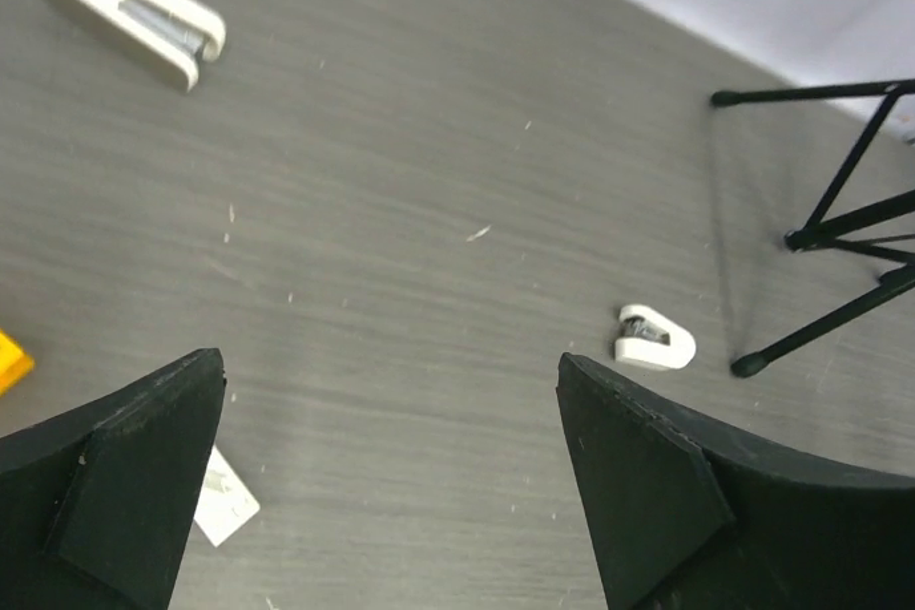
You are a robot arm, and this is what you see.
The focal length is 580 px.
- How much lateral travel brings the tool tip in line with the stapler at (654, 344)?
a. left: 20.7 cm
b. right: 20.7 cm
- b
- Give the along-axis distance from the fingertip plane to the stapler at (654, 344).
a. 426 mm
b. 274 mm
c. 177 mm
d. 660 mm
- c
